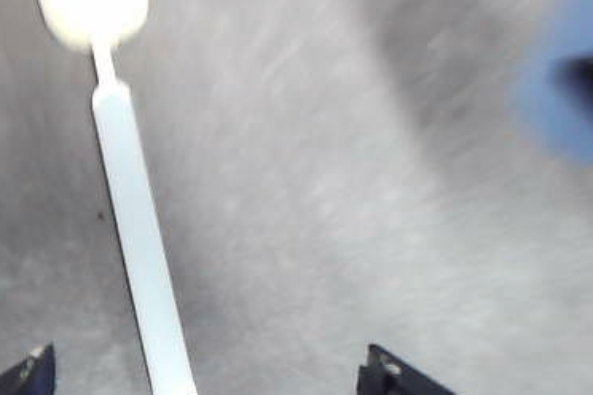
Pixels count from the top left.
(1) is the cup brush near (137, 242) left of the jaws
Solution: yes
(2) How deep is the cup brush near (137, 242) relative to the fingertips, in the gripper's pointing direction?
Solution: About 7.5 in along the axis.
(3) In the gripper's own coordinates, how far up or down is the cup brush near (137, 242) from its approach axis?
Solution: The gripper should go 2.0 in down.
